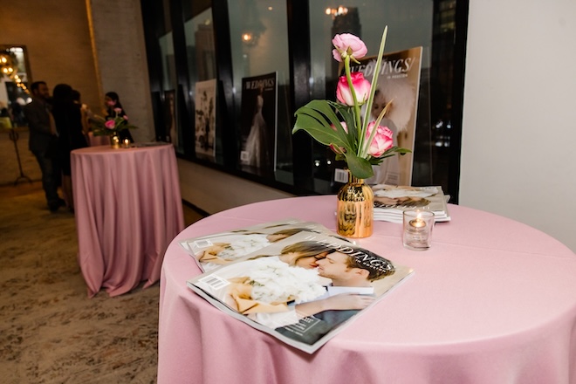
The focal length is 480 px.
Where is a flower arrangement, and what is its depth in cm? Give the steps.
Pixel: (348, 113)
Endpoints: (345, 34), (357, 177)
Apparent size = √((357 - 345)² + (177 - 34)²) = 144 px
Physical size ≈ 26.0 cm
Depth = focal length × physical size / apparent size = 480 × 26.0 / 144 = 86.7 cm
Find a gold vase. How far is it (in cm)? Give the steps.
Pixel: (355, 209)
Endpoints: (355, 177), (355, 236)
Apparent size = 236 - 177 = 59 px
Physical size ≈ 11.3 cm
Depth = focal length × physical size / apparent size = 480 × 11.3 / 59 = 91.9 cm
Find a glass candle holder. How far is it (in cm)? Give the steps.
Pixel: (417, 229)
Endpoints: (415, 250), (419, 209)
Apparent size = √((419 - 415)² + (250 - 209)²) = 41 px
Physical size ≈ 7.2 cm
Depth = focal length × physical size / apparent size = 480 × 7.2 / 41 = 84.3 cm
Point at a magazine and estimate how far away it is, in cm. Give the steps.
Pixel: (300, 288)
Endpoints: (192, 290), (412, 272)
Apparent size = √((412 - 192)² + (290 - 272)²) = 221 px
Physical size ≈ 32.7 cm
Depth = focal length × physical size / apparent size = 480 × 32.7 / 221 = 71.0 cm
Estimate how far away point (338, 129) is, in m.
0.890
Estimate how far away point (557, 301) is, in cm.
68.9
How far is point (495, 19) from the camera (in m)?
1.254
